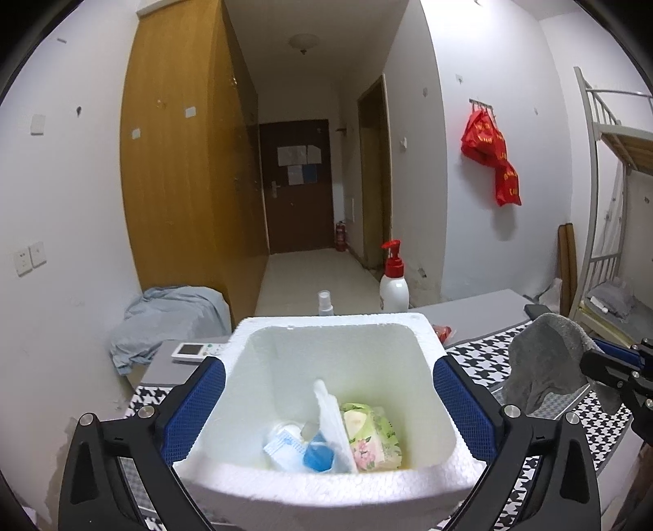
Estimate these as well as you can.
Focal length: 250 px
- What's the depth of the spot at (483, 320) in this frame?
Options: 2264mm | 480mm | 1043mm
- 480mm
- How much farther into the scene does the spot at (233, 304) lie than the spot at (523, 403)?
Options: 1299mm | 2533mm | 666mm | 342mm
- 1299mm
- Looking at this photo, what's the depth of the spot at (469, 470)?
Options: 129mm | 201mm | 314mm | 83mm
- 83mm
